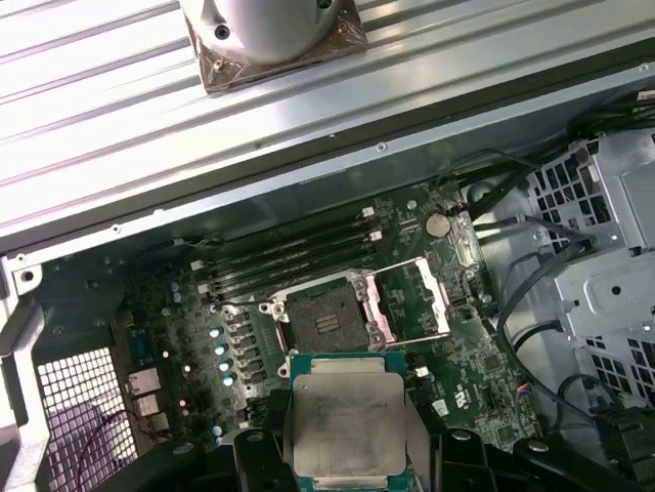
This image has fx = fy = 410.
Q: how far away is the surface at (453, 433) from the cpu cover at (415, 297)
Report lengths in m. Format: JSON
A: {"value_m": 0.229}
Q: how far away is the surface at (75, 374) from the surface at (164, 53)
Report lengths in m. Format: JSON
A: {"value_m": 0.298}
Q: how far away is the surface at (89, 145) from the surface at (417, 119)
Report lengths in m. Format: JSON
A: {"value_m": 0.321}
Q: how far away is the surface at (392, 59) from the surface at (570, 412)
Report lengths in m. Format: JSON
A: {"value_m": 0.343}
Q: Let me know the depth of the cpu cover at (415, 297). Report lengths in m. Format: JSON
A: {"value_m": 0.342}
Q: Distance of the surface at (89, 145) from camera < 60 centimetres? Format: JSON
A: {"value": true}
